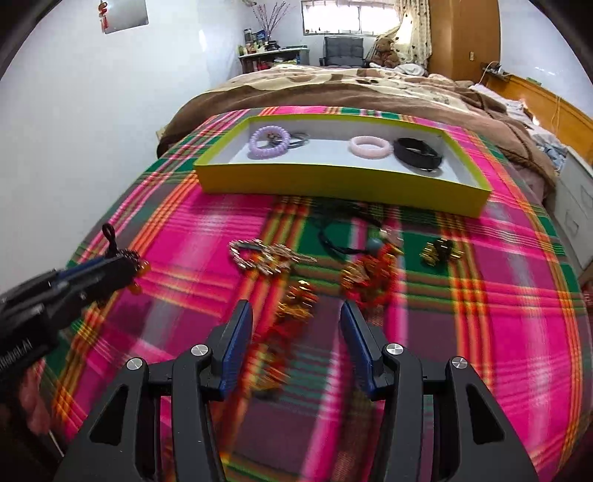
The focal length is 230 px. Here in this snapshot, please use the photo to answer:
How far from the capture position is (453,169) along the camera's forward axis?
21.4 cm

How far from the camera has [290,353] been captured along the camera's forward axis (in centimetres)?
11.3

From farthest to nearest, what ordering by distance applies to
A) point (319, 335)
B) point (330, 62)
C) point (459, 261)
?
point (330, 62)
point (459, 261)
point (319, 335)

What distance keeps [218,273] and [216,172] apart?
97 millimetres

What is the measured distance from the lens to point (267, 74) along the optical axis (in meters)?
0.921

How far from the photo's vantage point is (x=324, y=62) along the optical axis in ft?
6.395

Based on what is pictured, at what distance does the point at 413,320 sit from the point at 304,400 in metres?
0.076

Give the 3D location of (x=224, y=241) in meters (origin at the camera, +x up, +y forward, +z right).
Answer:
(0.006, 0.171, -0.055)

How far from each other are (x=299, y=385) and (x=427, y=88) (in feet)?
4.311

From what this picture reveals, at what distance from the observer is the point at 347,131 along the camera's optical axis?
0.270 meters

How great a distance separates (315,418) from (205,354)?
0.063m

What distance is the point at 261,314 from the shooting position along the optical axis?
0.427ft

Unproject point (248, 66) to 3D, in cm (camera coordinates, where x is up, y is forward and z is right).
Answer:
(216.6, 202.8, -54.4)

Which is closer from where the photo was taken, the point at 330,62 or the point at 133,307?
the point at 133,307

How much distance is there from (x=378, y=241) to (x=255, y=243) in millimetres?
86

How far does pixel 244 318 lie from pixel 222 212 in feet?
0.394

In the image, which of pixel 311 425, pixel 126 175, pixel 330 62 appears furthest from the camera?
pixel 330 62

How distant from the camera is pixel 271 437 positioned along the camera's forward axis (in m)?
0.083

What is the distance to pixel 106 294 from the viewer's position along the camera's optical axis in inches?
3.78

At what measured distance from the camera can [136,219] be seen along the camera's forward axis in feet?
0.672

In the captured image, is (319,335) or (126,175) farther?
(126,175)

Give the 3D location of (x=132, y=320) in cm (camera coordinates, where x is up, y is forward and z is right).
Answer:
(-5.2, 12.9, -11.7)

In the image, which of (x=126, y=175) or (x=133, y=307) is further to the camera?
(x=126, y=175)
